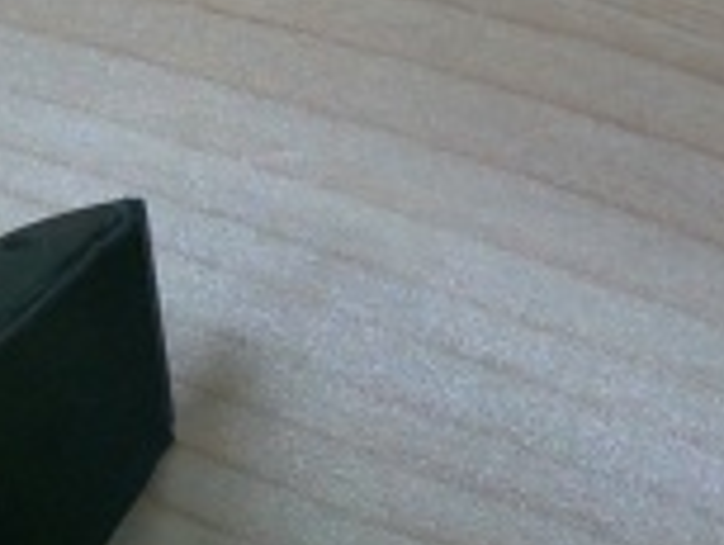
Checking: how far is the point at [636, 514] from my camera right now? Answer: 9.3cm
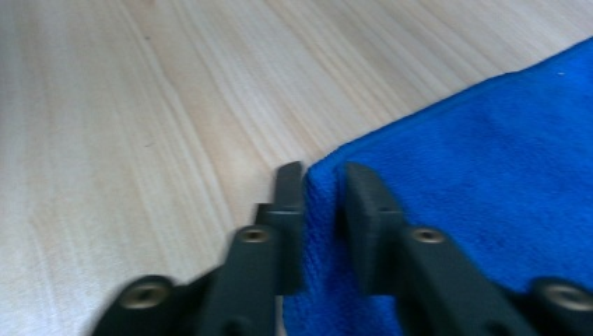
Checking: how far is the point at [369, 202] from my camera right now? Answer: 7.7cm
